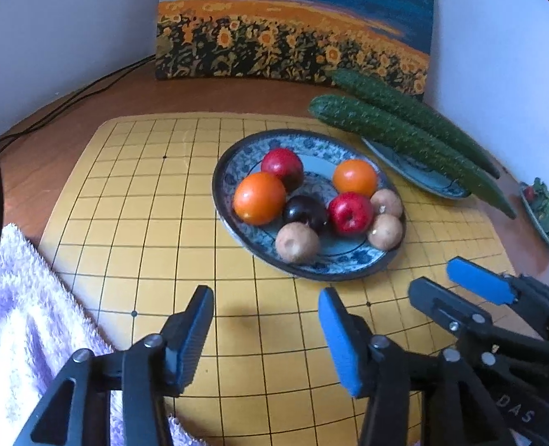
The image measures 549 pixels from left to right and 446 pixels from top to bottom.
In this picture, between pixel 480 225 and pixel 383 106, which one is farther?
pixel 383 106

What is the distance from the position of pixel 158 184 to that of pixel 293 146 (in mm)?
121

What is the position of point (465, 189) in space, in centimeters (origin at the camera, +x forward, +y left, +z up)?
(22.8, -22.1, 3.9)

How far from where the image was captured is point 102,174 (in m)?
0.175

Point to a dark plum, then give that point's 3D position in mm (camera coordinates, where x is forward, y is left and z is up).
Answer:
(305, 212), at (149, -18, 6)

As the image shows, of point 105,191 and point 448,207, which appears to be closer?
point 105,191

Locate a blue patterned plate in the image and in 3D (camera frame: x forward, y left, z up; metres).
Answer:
(234, 160), at (0.190, 0.031, 0.049)

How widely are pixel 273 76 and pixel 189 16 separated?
6.47 inches

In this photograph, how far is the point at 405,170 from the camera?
24.0cm

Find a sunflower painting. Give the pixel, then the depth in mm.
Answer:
[296, 16], 289 mm

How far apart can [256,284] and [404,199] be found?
16.6 centimetres

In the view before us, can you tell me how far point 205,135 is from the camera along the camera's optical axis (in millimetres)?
224

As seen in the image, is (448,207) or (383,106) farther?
(383,106)

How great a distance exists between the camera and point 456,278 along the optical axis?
5.60 inches

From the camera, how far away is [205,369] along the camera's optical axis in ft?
0.361

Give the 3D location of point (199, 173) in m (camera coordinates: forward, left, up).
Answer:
(0.192, 0.060, 0.039)

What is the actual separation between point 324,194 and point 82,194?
0.197 meters

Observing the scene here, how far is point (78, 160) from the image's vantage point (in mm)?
182

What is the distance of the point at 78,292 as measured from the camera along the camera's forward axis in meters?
0.116

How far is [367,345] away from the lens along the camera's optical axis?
73 mm

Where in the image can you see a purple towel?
(19, 317)
